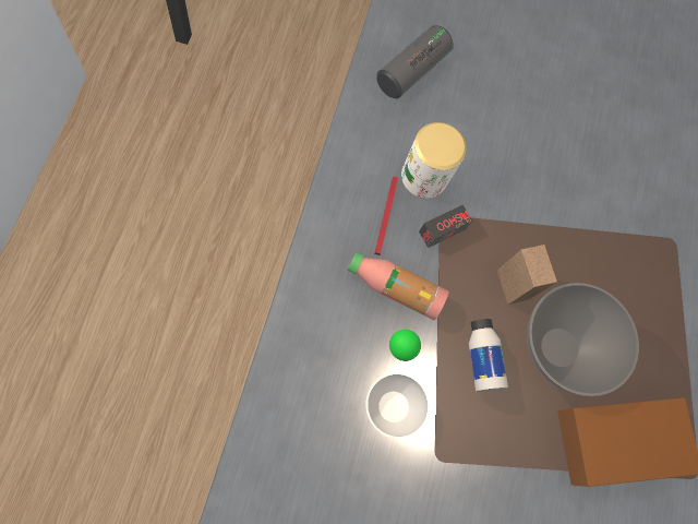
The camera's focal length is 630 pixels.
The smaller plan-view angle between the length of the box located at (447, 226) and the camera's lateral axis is 28°.
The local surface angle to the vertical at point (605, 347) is 35°.
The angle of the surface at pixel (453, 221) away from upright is 90°.
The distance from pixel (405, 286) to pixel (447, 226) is 11.6 cm.
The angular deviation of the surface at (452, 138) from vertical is 90°.
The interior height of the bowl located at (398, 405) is 3.2 cm.
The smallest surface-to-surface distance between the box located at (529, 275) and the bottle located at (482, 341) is 4.5 cm.
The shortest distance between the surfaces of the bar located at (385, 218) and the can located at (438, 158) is 0.6 cm.
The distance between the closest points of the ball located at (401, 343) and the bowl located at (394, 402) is 2.0 cm.
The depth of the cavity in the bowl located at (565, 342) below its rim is 7.8 cm.
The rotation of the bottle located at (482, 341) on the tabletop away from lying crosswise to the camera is 84°.
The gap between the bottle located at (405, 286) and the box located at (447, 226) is 5.6 cm.
